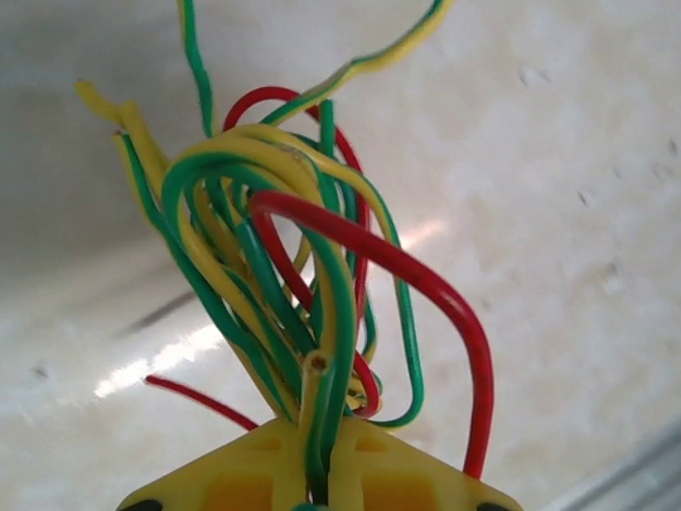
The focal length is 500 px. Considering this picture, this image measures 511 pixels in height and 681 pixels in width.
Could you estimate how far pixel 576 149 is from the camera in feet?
0.609

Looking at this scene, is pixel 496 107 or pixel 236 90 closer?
pixel 236 90

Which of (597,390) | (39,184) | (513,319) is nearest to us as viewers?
(39,184)

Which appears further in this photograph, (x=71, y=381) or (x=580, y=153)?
(x=580, y=153)

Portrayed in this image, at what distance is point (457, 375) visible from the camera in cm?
19.3

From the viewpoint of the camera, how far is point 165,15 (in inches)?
4.83

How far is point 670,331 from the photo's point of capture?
23.7 cm

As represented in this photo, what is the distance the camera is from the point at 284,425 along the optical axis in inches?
3.42

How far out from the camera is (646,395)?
24.4 centimetres

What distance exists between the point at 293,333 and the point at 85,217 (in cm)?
7.8

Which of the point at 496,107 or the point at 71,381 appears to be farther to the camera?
the point at 496,107

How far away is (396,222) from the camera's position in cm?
16.4

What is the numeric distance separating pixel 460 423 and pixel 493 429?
19 mm

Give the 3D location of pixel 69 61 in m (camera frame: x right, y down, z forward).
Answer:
(-0.065, -0.047, 0.117)

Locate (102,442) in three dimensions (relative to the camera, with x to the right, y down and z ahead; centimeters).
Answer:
(-7.2, 5.7, 14.5)

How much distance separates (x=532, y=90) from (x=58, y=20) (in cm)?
14.3

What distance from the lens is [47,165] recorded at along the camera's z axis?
0.121 m

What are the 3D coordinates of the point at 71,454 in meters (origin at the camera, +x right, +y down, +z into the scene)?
(-0.081, 0.060, 0.142)

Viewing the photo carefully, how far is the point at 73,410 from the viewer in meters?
0.139

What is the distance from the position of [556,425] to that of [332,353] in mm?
192

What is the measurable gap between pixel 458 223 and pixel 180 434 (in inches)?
4.56

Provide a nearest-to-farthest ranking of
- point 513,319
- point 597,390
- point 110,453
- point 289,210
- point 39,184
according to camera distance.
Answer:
point 289,210 → point 39,184 → point 110,453 → point 513,319 → point 597,390

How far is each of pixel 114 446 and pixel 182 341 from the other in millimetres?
39
